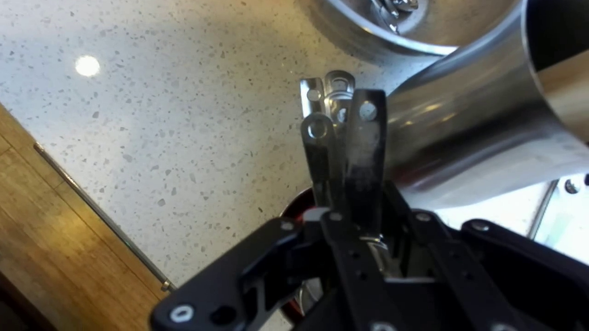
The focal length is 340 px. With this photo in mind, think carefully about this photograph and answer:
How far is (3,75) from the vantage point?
0.732ft

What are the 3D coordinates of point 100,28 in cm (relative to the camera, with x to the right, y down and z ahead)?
(-13.9, -9.8, 23.9)

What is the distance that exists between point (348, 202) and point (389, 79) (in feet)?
0.512

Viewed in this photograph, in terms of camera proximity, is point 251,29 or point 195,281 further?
point 251,29

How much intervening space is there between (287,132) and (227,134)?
43mm

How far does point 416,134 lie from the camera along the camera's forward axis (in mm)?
163

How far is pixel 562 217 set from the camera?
27.5cm

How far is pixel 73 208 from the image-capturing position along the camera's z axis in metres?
1.071

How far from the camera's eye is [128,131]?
0.752ft

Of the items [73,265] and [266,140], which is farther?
[73,265]

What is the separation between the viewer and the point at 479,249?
11.5 cm

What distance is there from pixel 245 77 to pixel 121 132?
0.093 metres

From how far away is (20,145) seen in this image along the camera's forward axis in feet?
3.535

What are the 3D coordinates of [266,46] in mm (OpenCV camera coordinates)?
(-23, -92, 257)

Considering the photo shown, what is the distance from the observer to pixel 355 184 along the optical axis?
149 millimetres

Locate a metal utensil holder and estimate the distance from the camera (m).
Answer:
[460,124], 0.137 m

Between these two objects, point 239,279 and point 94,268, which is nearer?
point 239,279

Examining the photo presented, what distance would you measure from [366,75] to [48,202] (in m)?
1.169
